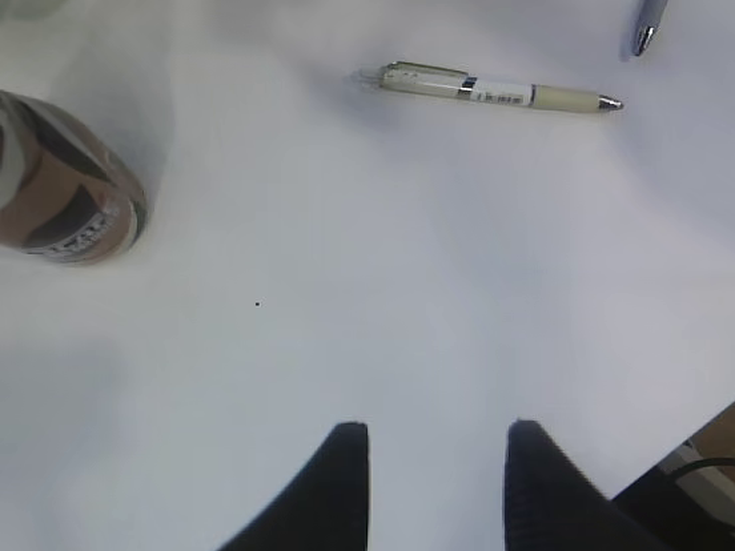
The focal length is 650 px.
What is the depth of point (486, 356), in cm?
35.5
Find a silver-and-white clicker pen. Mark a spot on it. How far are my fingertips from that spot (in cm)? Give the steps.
Where the fingertips would meet: pixel (439, 468), depth ≈ 12.0 cm
Silver-and-white clicker pen: pixel (401, 77), depth ≈ 35.1 cm
Forward = object depth - fingertip depth = 35.1 - 12.0 = 23.1 cm
Right of the fingertips ≈ -1.6 cm
Down from the fingertips ≈ -14.8 cm
Straight-line distance = sqrt(forward^2 + right^2 + down^2) = sqrt(23.1^2 + (-1.6)^2 + (-14.8)^2) = 27.5 cm
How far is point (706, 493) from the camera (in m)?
0.681
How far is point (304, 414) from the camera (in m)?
0.337
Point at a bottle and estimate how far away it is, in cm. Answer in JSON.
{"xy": [72, 201], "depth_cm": 24.7}
